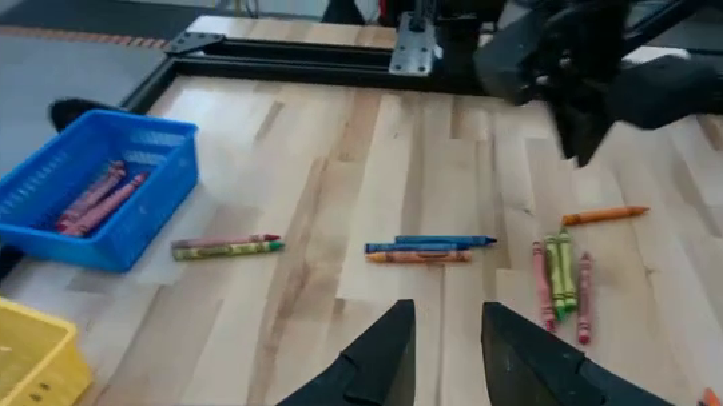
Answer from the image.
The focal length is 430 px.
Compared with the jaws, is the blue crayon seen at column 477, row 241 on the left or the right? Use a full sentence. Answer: The blue crayon seen at column 477, row 241 lies to the gripper's right.
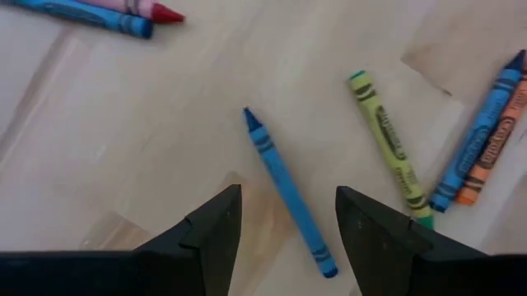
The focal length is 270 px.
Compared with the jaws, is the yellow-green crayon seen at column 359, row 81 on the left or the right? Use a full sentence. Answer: The yellow-green crayon seen at column 359, row 81 lies to the gripper's right.
